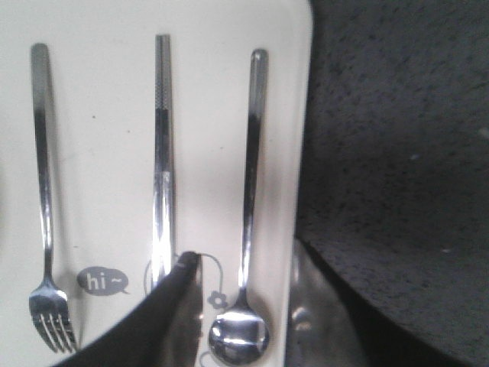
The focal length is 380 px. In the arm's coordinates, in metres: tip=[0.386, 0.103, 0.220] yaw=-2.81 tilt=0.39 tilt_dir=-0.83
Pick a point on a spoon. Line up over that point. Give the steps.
Spoon: at (238, 334)
Going straight down, the gripper lands at: (278, 228)
Gap right in the picture ≈ -0.024 m
Gap up in the picture ≈ -0.061 m
Picture right, in the arm's axes = (cos(yaw), sin(yaw)) = (cos(-2.81), sin(-2.81)) = (-0.946, -0.326)
Picture up, in the arm's axes = (-sin(yaw), cos(yaw)) = (0.326, -0.946)
Move = gap right × picture right + gap up × picture up = -0.024 × (-0.946, -0.326) + (-0.061) × (0.326, -0.946) = (0.003, 0.066) m
Target = tip + move = (0.386, 0.103) + (0.003, 0.066) = (0.389, 0.169) m
Length of the move = √(0.003² + 0.066²) = 0.066 m
Lined up before moving (within 0.02 m)? 0.066 ≥ 0.02, so no
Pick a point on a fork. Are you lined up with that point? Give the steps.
Fork: at (48, 301)
Going straight down, the gripper lands at: (278, 228)
Gap right in the picture ≈ -0.132 m
Gap up in the picture ≈ -0.040 m
Picture right, in the arm's axes = (cos(yaw), sin(yaw)) = (cos(-2.81), sin(-2.81)) = (-0.946, -0.326)
Picture up, in the arm's axes = (-sin(yaw), cos(yaw)) = (0.326, -0.946)
Move = gap right × picture right + gap up × picture up = -0.132 × (-0.946, -0.326) + (-0.040) × (0.326, -0.946) = (0.112, 0.081) m
Target = tip + move = (0.386, 0.103) + (0.112, 0.081) = (0.498, 0.184) m
Length of the move = √(0.112² + 0.081²) = 0.138 m
Lined up (within 0.02 m)? 0.138 ≥ 0.02, so no
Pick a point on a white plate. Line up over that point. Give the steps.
White plate: at (101, 41)
Going straight down, the gripper lands at: (278, 228)
Gap right in the picture ≈ -0.099 m
Gap up in the picture ≈ 0.110 m
Picture right, in the arm's axes = (cos(yaw), sin(yaw)) = (cos(-2.81), sin(-2.81)) = (-0.946, -0.326)
Picture up, in the arm's axes = (-sin(yaw), cos(yaw)) = (0.326, -0.946)
Move = gap right × picture right + gap up × picture up = -0.099 × (-0.946, -0.326) + 0.110 × (0.326, -0.946) = (0.130, -0.072) m
Target = tip + move = (0.386, 0.103) + (0.130, -0.072) = (0.516, 0.031) m
Length of the move = √(0.130² + (-0.072)²) = 0.149 m
Lined up before moving (within 0.02 m)? 0.149 ≥ 0.02, so no
